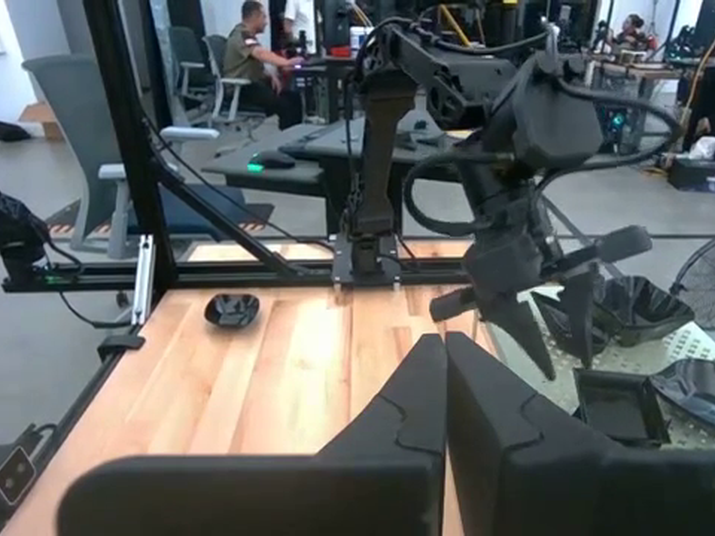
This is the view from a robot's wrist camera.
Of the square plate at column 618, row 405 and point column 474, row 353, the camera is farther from the square plate at column 618, row 405.
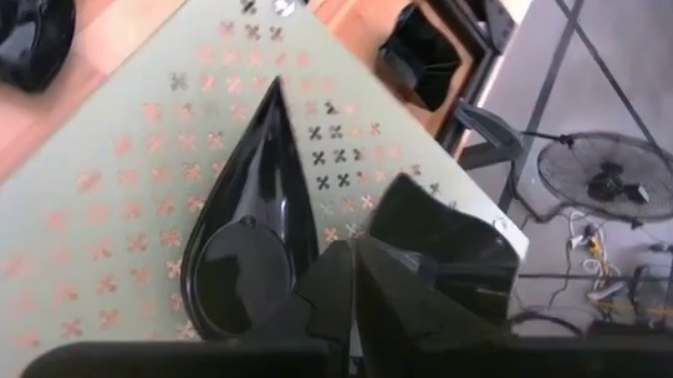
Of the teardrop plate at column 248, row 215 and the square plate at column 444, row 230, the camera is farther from the square plate.
